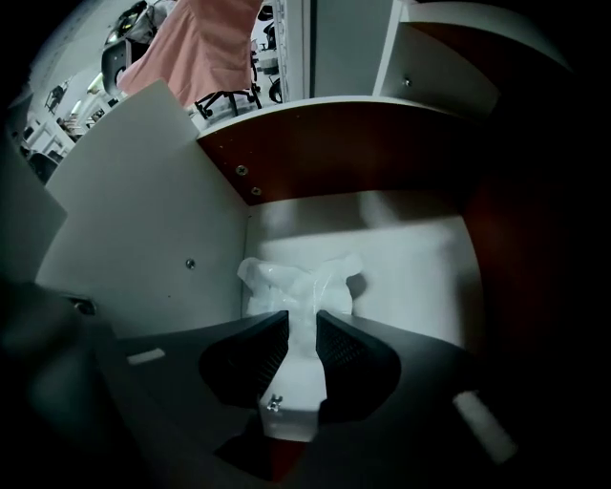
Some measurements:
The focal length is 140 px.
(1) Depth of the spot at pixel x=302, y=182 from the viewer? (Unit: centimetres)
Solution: Looks like 13.4 cm.
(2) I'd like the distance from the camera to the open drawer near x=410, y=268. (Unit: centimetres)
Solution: Depth: 10.3 cm.
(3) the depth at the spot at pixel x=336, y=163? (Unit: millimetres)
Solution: It's roughly 114 mm from the lens.
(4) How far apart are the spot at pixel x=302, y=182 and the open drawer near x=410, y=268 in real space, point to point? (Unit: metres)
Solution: They're about 0.124 m apart.
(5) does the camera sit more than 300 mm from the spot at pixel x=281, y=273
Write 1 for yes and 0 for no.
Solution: 0
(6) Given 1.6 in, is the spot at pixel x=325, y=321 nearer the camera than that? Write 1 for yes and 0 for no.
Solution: 0
